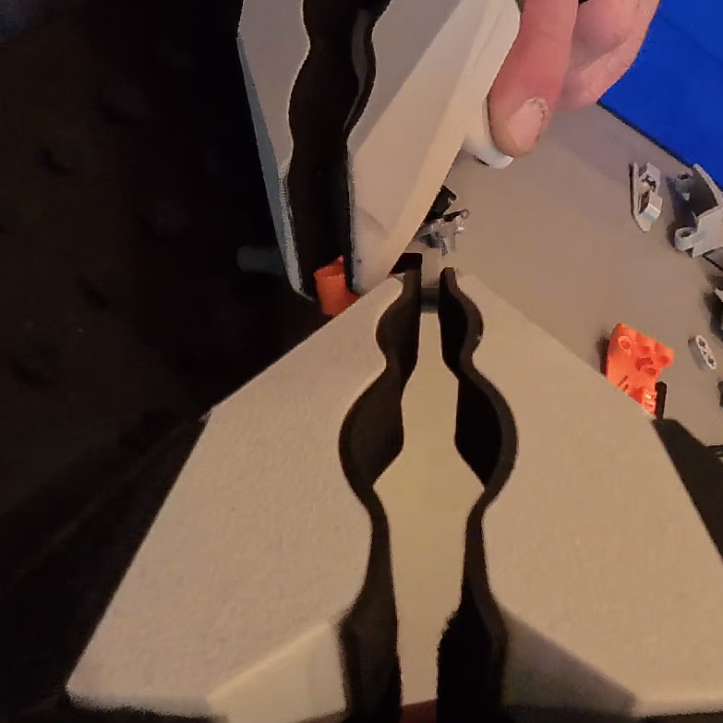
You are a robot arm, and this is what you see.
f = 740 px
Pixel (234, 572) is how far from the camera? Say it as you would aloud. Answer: seventy-six millimetres
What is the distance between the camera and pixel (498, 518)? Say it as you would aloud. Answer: eighty millimetres
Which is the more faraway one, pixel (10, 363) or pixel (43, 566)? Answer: pixel (10, 363)
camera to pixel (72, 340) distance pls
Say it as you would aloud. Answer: one hundred fifty millimetres
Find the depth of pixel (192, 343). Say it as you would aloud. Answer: one hundred sixty-three millimetres
